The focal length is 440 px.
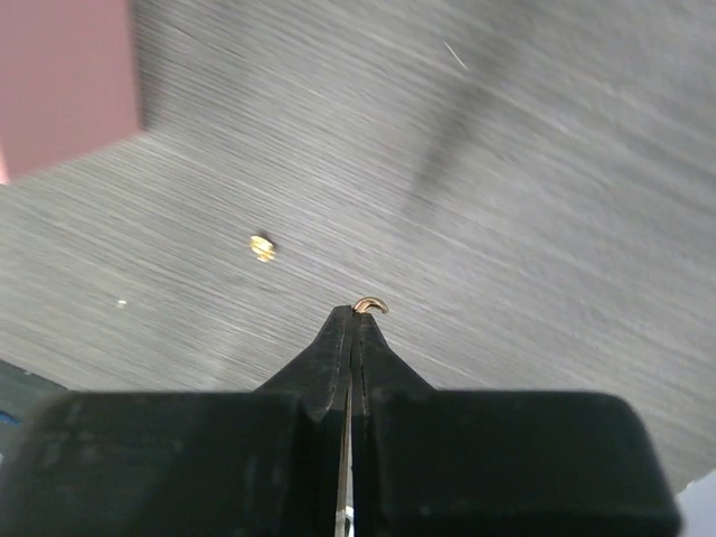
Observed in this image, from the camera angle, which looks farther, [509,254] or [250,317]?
[250,317]

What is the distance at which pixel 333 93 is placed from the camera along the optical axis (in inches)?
7.22

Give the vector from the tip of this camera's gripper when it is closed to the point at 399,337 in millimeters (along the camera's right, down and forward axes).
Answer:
(25, 20, 89)

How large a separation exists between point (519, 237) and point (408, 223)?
0.051 meters

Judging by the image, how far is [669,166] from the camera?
0.581ft

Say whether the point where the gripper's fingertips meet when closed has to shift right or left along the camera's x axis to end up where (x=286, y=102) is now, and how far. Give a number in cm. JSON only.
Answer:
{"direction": "left", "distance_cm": 2.9}

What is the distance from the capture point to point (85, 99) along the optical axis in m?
0.164

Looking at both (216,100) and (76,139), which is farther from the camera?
(216,100)

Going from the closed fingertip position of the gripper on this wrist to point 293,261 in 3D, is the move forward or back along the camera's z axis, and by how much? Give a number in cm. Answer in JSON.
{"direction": "forward", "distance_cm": 7.6}

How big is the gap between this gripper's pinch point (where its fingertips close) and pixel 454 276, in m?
0.084

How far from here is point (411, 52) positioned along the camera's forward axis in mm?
172

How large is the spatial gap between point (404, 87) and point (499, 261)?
90mm

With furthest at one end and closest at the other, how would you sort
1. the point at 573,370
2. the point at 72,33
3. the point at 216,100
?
the point at 573,370 → the point at 216,100 → the point at 72,33

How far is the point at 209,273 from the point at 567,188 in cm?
18.2

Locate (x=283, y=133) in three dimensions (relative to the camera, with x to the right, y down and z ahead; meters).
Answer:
(-0.034, -0.060, 0.195)

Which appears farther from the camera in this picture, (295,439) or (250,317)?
(250,317)

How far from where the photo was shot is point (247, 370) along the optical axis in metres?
0.268

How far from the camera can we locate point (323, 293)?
0.762 ft

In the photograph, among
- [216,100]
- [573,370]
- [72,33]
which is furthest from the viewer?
[573,370]

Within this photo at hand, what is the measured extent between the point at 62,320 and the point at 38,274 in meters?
0.033

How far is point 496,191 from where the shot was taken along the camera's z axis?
0.633 feet

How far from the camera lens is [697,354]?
21.6cm

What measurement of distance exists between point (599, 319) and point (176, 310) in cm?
22.8

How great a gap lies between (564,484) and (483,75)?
0.563ft

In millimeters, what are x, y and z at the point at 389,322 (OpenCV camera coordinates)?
(16, 29, 235)

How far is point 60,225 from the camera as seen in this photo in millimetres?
237

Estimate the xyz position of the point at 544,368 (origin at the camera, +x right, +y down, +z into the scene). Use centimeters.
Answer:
(9.9, 5.4, 23.4)
